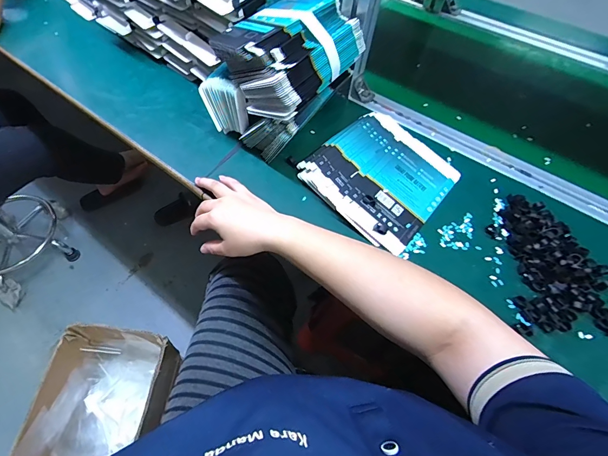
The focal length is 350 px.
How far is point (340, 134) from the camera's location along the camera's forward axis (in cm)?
53.4

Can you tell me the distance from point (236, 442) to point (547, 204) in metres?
0.485

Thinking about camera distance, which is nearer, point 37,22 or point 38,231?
point 37,22

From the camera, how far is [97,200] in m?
1.228

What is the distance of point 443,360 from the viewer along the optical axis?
1.158 feet

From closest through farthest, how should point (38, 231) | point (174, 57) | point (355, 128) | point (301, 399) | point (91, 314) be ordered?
point (301, 399) → point (355, 128) → point (174, 57) → point (91, 314) → point (38, 231)

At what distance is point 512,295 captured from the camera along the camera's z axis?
1.448 feet

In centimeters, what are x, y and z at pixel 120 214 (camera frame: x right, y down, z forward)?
(-68.1, -4.9, 121.7)

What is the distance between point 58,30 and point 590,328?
0.997 meters

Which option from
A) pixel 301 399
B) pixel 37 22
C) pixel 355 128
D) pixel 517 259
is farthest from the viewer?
pixel 37 22

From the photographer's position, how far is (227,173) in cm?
51.3

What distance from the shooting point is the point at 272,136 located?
0.488 metres

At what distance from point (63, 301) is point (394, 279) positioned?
113.5 cm

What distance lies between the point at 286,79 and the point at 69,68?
0.487m

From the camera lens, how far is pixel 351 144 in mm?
516

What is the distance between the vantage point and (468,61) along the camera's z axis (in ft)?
2.273

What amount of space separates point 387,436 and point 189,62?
23.54 inches

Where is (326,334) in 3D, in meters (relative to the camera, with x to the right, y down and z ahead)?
(0.057, 0.293, 0.975)

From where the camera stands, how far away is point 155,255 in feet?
3.807

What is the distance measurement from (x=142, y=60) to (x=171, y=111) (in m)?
0.155

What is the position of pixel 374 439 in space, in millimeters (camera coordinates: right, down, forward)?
(51, 156, 266)

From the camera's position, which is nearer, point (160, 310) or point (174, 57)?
point (174, 57)

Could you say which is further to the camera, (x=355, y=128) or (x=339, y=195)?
(x=355, y=128)
